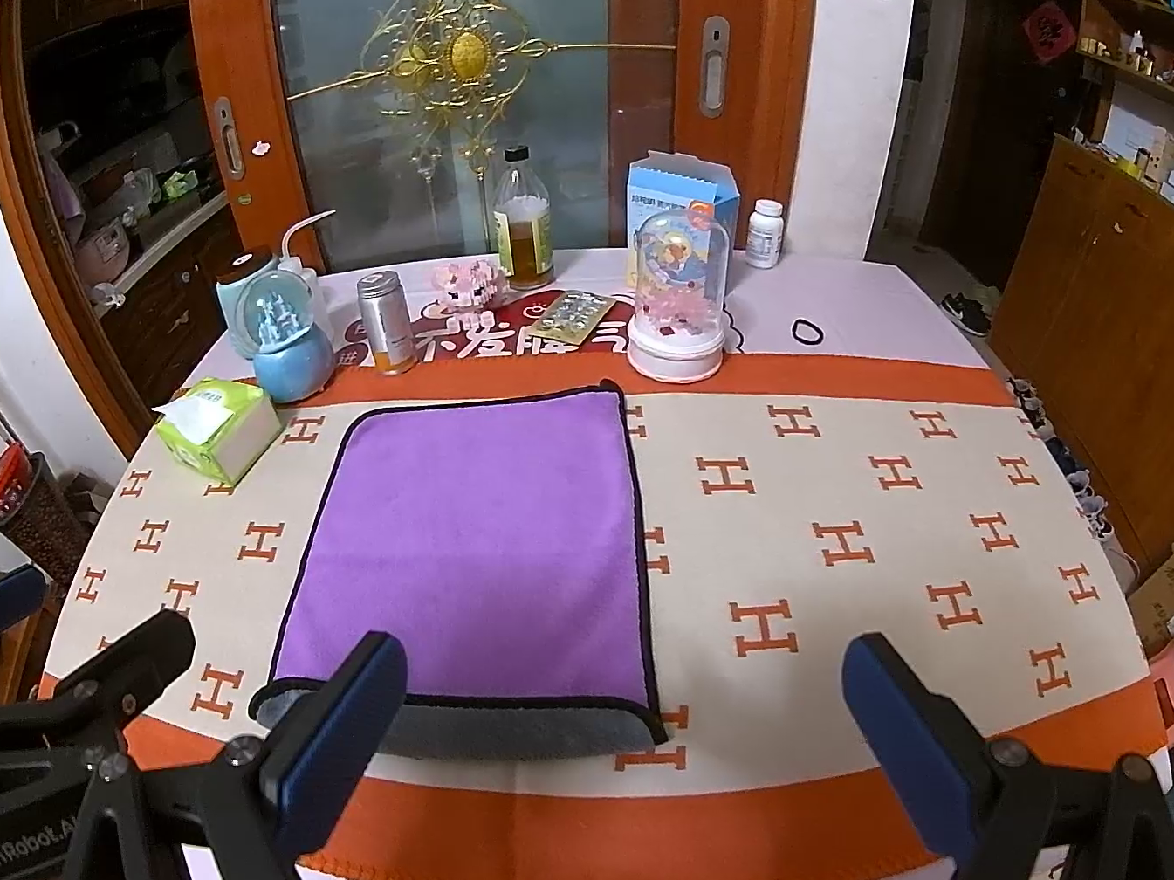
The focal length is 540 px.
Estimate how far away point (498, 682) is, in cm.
34.2
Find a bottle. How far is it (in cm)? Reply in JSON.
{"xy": [523, 202], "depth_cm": 60.6}
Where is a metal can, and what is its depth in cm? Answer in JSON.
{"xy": [382, 292], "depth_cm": 50.0}
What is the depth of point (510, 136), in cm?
67.8
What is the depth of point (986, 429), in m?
0.524
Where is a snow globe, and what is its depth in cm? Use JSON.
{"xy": [683, 245], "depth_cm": 46.1}
